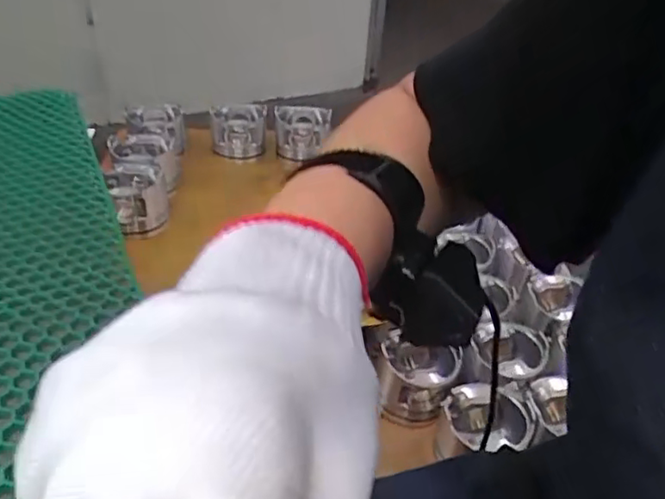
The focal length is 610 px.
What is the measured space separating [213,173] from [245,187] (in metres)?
0.073

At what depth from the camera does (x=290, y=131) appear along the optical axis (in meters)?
1.252

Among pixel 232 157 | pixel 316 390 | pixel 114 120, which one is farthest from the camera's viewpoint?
pixel 114 120

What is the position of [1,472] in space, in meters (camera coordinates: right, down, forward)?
(-0.140, 0.094, 0.258)

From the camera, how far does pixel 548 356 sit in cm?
86.1

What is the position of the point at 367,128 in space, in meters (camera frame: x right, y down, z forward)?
(0.019, -0.065, 0.326)

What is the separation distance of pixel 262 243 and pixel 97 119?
6.200 feet

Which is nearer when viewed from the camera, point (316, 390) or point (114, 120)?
point (316, 390)

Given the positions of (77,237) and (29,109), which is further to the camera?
(29,109)

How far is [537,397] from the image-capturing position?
0.827 metres

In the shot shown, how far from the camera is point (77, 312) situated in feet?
1.115

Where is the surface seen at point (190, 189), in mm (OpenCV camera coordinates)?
(-274, -116, 1178)

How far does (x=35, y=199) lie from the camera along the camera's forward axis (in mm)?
433

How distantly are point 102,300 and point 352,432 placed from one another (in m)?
0.243

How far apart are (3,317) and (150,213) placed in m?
0.685

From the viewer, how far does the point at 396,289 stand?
26.8cm

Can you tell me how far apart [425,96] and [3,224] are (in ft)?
0.949

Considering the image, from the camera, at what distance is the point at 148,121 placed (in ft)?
4.020

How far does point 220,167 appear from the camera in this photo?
1220 mm

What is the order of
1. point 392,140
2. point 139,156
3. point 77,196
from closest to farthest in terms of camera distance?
1. point 392,140
2. point 77,196
3. point 139,156

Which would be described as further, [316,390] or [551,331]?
[551,331]

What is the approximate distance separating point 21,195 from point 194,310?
0.342 meters

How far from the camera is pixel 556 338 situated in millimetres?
910
